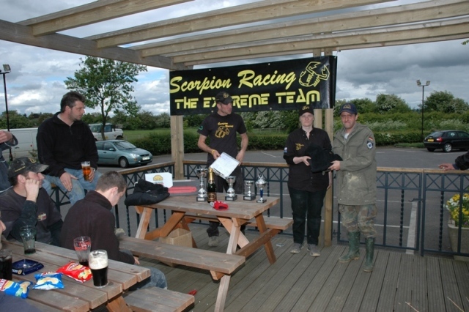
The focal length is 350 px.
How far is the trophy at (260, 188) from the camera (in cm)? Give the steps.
Opposite edges: (261, 173), (261, 203)
Real size: about 27.7 cm
Size in the image = 203 - 173 = 30 px
Depth = focal length * real size / size in the image = 350 * 27.7 / 30 = 323.2 cm
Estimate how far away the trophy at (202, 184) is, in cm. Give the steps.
Opposite edges: (201, 168), (201, 201)
Real size: about 33.0 cm
Size in the image = 201 - 168 = 33 px
Depth = focal length * real size / size in the image = 350 * 33.0 / 33 = 350.0 cm
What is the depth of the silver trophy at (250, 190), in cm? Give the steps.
Opposite edges: (249, 180), (249, 200)
Real size: about 20.0 cm
Size in the image = 200 - 180 = 20 px
Depth = focal length * real size / size in the image = 350 * 20.0 / 20 = 350.0 cm
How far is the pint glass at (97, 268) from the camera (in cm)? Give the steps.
Opposite edges: (98, 249), (98, 287)
Real size: about 17.3 cm
Size in the image = 287 - 249 = 38 px
Depth = focal length * real size / size in the image = 350 * 17.3 / 38 = 159.3 cm
